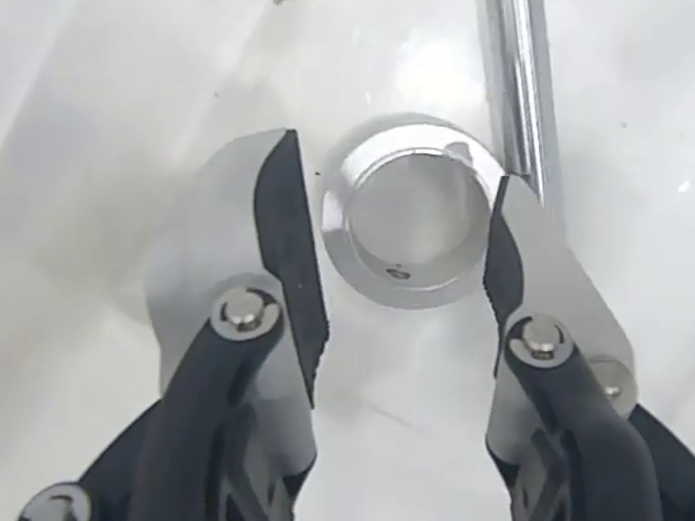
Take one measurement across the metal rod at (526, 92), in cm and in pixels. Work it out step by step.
Physical size ~ 1.7 cm
Edges: (490, 96), (551, 90)
Apparent size = sqrt((551 - 490)**2 + (96 - 90)**2) = 61 px
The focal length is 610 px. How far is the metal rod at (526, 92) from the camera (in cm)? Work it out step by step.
Distance from the camera = focal length * physical size / apparent size = 610 * 1.7 / 61 = 17.0 cm
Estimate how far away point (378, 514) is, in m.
0.200
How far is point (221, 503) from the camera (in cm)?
7.0
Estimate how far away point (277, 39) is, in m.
0.164
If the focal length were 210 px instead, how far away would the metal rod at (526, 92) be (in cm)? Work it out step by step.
Distance from the camera = focal length * physical size / apparent size = 210 * 1.7 / 61 = 5.9 cm
